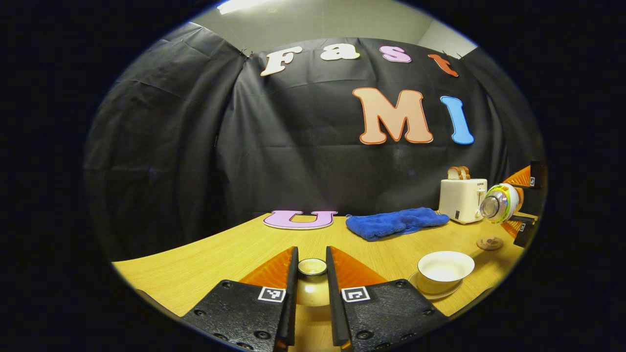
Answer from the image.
The camera sees the wooden table at column 234, row 249 at a depth of 0.313 m.
The Euclidean distance from the blue cloth at column 396, row 222 to the spot at column 374, row 207 measures 0.338 m.
Looking through the camera, the blue cloth at column 396, row 222 is about 0.406 m away.
Looking at the spot at column 265, row 67 and the spot at column 364, row 252, the one further back is the spot at column 265, row 67.
